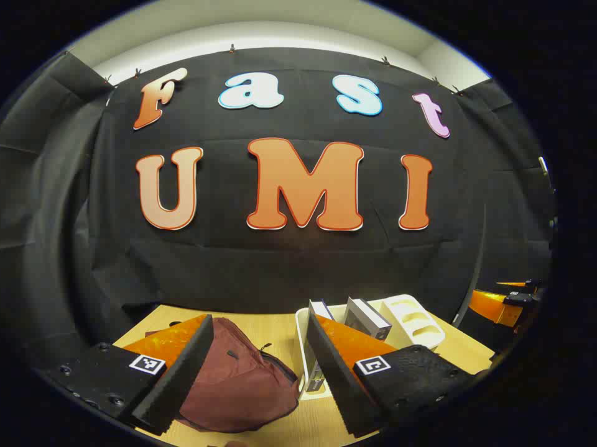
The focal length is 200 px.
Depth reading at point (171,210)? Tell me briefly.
The camera is 57.8 cm from point (171,210).

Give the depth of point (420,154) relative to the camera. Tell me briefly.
65.8 cm from the camera.

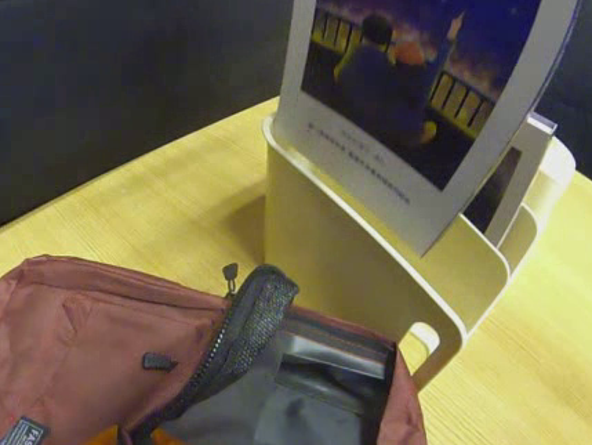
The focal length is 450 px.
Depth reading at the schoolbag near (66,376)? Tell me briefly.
The camera is 28.3 cm from the schoolbag near (66,376).

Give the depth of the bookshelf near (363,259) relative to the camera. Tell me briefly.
34.4 cm from the camera.

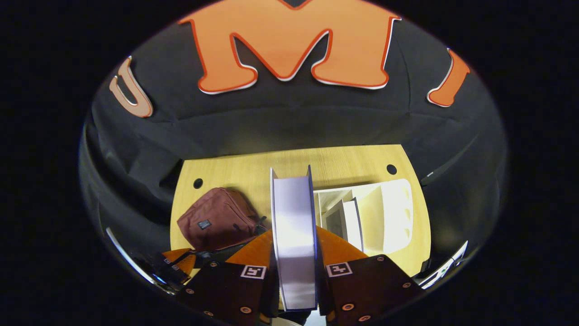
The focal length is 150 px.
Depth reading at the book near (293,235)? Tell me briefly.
The camera is 11.2 cm from the book near (293,235).

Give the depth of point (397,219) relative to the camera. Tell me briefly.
28.6 cm from the camera.

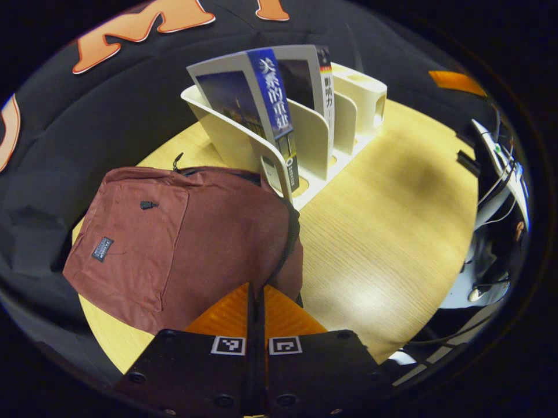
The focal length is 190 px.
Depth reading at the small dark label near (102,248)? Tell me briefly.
The camera is 21.0 cm from the small dark label near (102,248).

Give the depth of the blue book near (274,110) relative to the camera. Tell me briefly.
17.3 cm from the camera.

